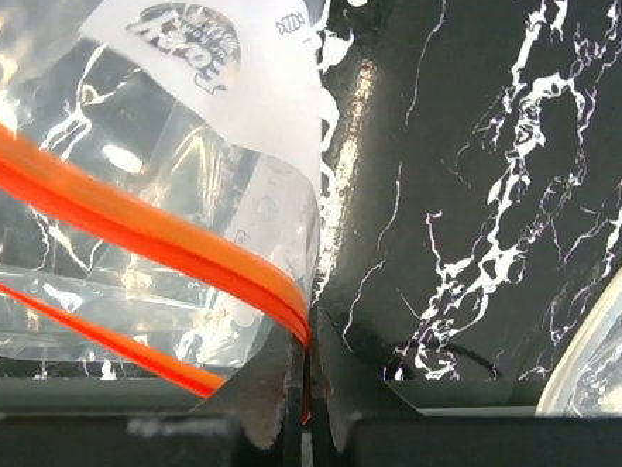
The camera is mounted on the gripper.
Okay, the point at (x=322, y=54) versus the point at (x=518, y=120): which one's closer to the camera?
The point at (x=322, y=54)
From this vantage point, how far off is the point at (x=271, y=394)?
~8.7 centimeters
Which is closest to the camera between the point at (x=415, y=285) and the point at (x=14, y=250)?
The point at (x=14, y=250)
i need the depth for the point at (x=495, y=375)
~41.1 centimeters
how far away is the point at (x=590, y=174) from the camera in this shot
~36.3 centimeters
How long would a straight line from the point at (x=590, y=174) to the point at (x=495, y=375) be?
~16.0 centimeters
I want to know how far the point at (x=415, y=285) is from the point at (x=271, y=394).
~27.7 centimeters
